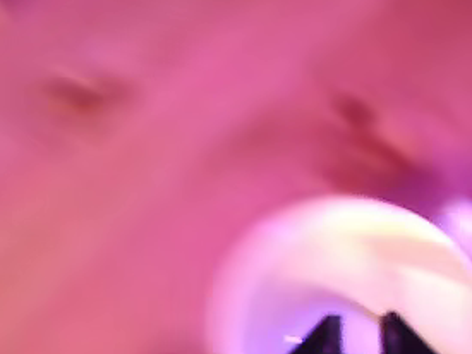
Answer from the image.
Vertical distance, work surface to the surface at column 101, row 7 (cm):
0.0
